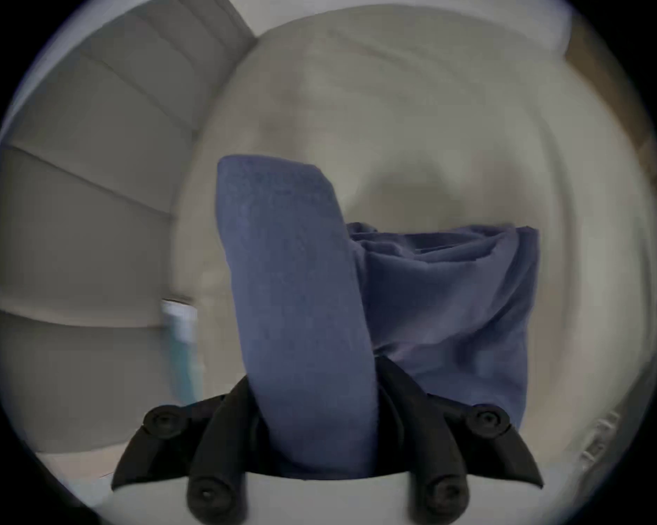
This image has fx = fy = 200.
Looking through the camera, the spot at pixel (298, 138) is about 20 cm away.
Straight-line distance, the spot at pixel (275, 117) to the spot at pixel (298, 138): 8 cm.
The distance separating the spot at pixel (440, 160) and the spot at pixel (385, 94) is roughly 12 cm.
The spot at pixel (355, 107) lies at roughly 19 cm from the camera.
